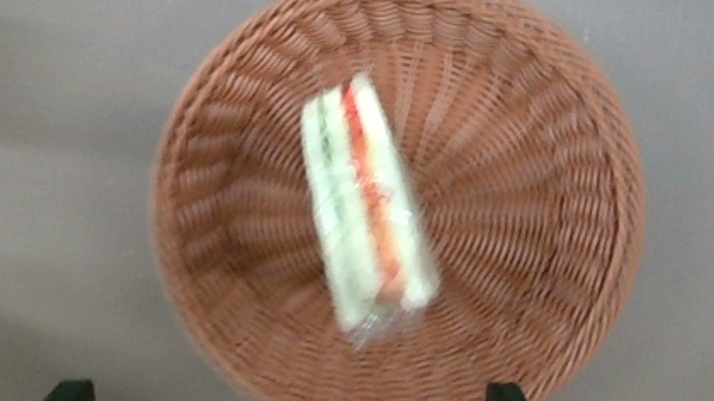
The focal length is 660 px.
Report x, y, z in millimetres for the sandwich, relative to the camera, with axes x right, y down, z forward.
10, 14, 347
